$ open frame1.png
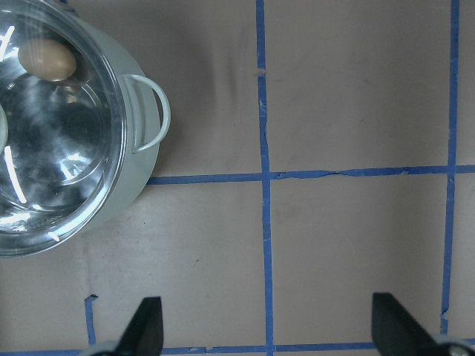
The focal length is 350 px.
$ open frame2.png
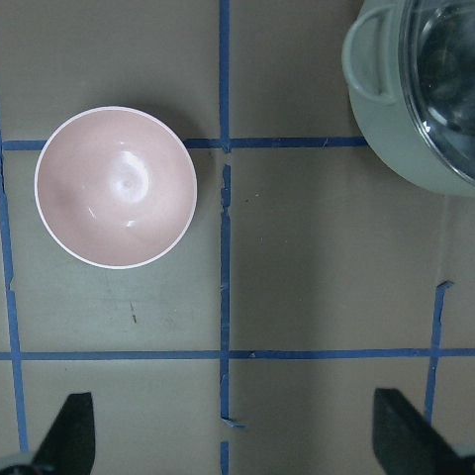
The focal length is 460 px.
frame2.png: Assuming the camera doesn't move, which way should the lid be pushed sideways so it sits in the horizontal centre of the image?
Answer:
left
